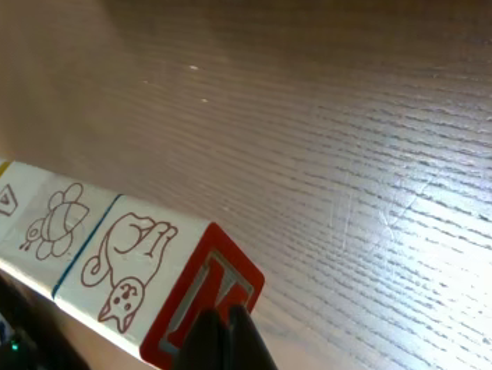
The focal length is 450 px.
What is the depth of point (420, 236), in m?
0.17
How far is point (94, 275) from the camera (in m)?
0.10
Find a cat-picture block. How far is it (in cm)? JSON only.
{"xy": [137, 264], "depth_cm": 9.7}
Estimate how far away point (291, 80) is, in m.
0.19
